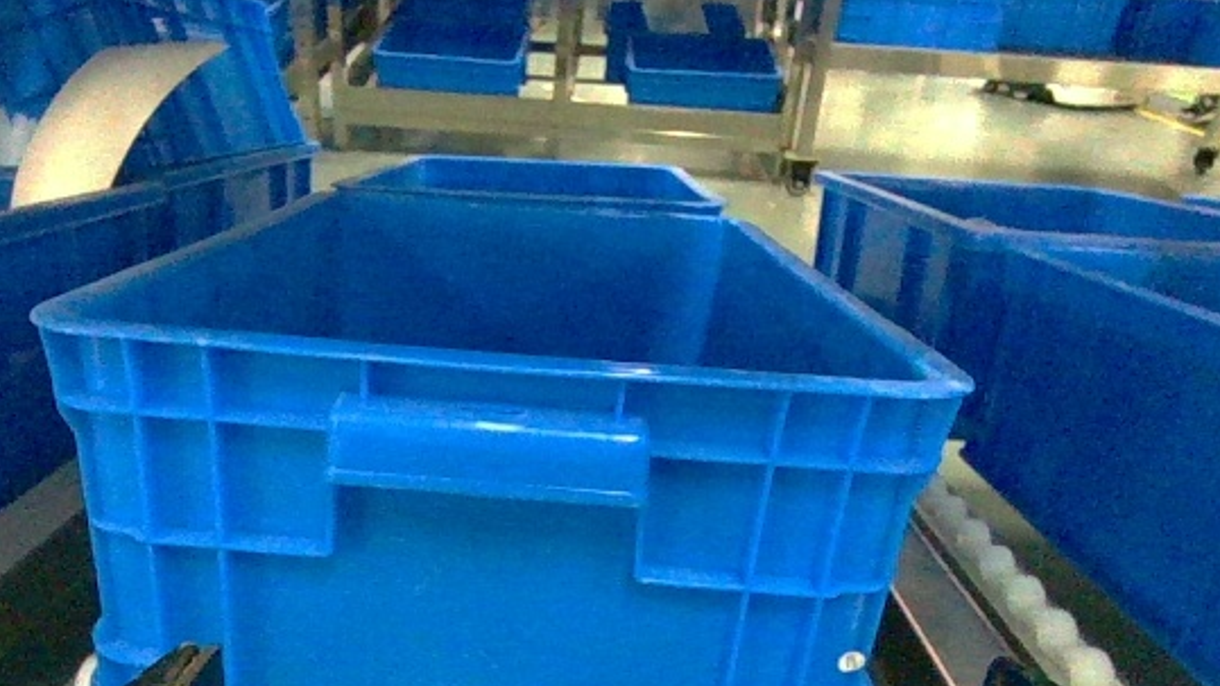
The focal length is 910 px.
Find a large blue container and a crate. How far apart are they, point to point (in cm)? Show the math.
Large blue container: at (562, 472), depth ≈ 29.5 cm
Crate: at (1105, 429), depth ≈ 53.0 cm
Gap in the image plane ≈ 33.1 cm
Depth gap = 53.0 − 29.5 = 23.5 cm
Straight-line distance = √(gap in the image plane² + depth gap²) = √(33.1² + 23.5²) = 40.6 cm
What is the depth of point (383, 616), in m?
0.344
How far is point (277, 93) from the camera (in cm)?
104.6
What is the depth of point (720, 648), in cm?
34.3
